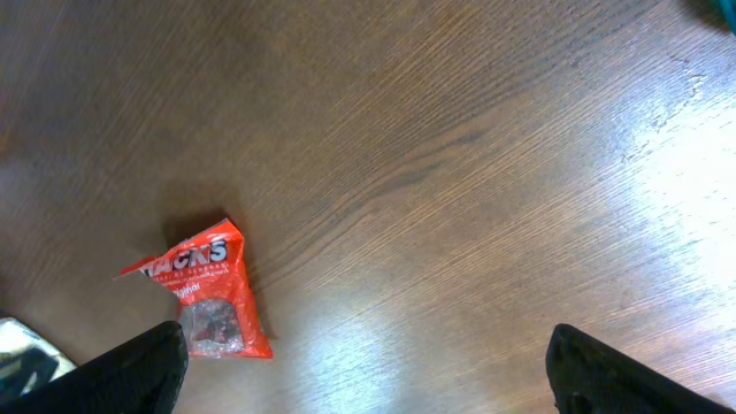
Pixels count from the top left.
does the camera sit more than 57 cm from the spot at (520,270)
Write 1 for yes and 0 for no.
0
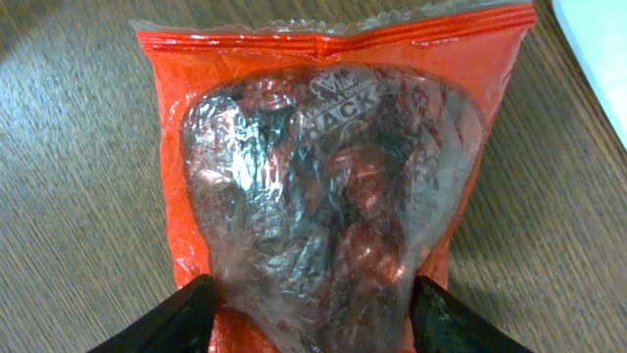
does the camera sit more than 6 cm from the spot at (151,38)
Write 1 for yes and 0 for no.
1
